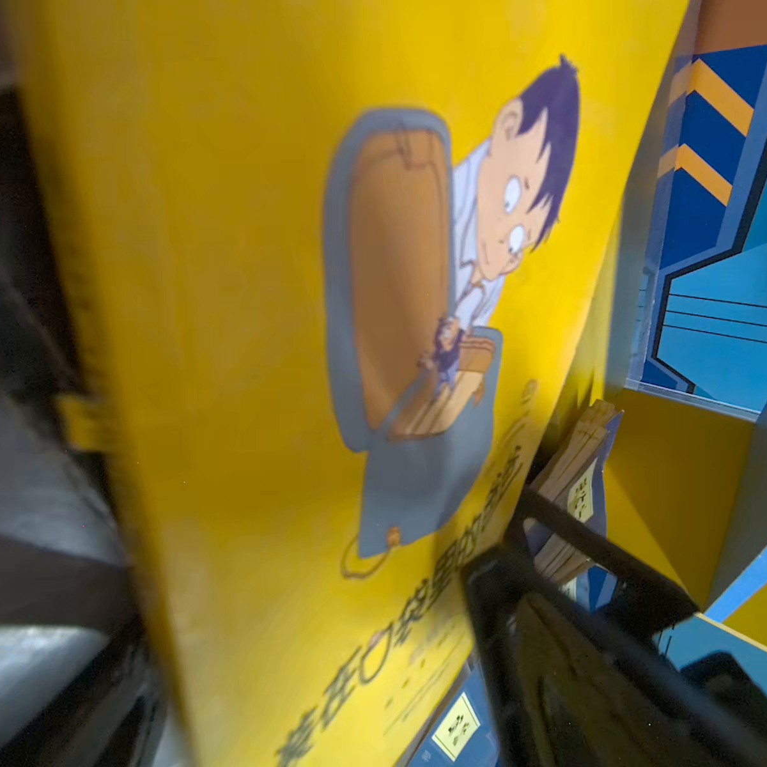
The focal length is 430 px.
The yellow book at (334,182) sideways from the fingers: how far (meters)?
0.001 metres left

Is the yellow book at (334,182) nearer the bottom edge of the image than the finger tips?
No

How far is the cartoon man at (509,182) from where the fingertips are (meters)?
0.098 metres

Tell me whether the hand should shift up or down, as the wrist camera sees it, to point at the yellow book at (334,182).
Up

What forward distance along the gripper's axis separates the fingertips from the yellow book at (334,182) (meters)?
0.008 metres

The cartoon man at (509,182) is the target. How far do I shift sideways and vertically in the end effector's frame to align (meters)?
0.037 metres right, 0.081 metres up

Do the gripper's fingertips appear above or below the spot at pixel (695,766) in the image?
Above

